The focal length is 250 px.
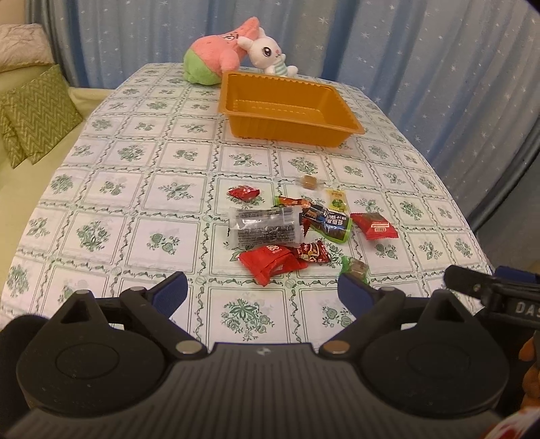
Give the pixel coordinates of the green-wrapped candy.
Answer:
(354, 266)

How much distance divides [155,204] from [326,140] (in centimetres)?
32.9

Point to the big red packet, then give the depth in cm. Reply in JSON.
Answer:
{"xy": [270, 261], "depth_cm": 26.7}

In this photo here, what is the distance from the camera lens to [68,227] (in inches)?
10.55

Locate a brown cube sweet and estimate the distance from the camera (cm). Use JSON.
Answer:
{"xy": [308, 182], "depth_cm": 38.7}

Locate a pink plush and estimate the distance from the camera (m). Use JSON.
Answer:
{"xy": [216, 50], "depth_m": 0.521}

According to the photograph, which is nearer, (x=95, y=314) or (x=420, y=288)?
(x=95, y=314)

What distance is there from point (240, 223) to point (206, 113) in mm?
316

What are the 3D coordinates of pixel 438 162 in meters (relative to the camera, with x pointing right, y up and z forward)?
(0.911, 0.269, 1.063)

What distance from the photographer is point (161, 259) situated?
10.73 inches

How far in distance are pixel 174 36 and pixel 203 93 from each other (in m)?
0.541

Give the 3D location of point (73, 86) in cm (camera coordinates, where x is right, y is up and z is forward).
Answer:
(-105.4, 70.8, 96.5)

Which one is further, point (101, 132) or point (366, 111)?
point (366, 111)

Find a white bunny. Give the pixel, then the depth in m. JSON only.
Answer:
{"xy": [266, 54], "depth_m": 0.565}

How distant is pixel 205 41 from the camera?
524 mm

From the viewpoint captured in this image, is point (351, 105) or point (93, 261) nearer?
point (93, 261)

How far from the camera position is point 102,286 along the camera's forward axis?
234 mm

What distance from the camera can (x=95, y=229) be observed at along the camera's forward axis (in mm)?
277

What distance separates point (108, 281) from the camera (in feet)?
0.784

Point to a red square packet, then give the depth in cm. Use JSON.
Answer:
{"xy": [374, 226], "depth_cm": 31.7}

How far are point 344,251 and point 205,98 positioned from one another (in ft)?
1.521

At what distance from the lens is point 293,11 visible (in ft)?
2.276

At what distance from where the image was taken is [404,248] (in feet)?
1.129
